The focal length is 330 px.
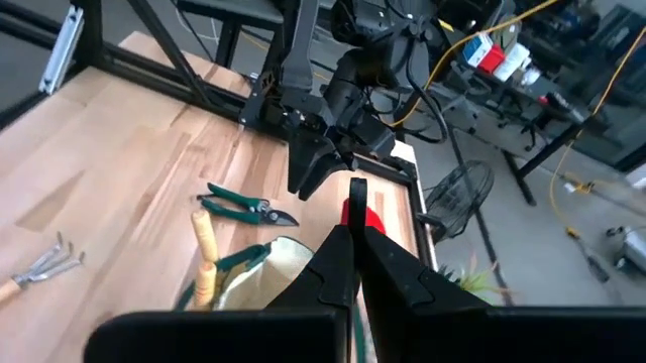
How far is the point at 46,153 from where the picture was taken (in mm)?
480

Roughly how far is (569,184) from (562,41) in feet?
5.296

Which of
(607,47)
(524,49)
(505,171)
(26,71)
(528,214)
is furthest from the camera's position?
(607,47)

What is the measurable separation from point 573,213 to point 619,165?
6.921ft

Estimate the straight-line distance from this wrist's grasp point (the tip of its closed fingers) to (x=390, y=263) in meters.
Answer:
0.033

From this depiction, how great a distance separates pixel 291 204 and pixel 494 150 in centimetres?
335.4

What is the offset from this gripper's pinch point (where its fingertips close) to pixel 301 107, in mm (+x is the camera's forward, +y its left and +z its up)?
(245, 41, 99)

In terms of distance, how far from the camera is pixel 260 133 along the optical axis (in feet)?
2.343

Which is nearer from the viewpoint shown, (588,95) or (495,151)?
(495,151)

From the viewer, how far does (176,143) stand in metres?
0.595

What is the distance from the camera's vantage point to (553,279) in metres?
2.371

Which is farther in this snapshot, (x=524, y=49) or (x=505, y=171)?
(x=505, y=171)

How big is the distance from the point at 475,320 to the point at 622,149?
586.8 centimetres

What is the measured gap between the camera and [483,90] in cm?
341.7

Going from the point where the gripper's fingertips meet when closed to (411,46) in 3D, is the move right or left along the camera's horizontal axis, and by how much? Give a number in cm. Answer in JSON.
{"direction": "right", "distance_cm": 8.0}

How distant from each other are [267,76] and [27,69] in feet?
1.352

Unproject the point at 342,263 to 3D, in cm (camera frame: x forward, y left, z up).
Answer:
(7.6, -0.3, -1.9)

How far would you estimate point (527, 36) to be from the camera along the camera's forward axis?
143.64 inches

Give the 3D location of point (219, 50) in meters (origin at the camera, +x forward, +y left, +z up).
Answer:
(1.581, 0.534, 0.635)

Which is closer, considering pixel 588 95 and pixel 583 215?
pixel 583 215

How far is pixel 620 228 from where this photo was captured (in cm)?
321.5

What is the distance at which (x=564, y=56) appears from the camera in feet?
12.148

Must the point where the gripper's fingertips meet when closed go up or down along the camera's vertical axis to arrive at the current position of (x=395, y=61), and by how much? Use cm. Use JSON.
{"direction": "up", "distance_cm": 14.9}

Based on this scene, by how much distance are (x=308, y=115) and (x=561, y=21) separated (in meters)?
4.418

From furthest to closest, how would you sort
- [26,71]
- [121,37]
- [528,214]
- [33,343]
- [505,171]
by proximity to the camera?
1. [505,171]
2. [528,214]
3. [121,37]
4. [26,71]
5. [33,343]

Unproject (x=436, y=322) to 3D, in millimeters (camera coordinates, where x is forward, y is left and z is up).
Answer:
(49, -16, -21)

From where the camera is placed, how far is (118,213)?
18.39 inches
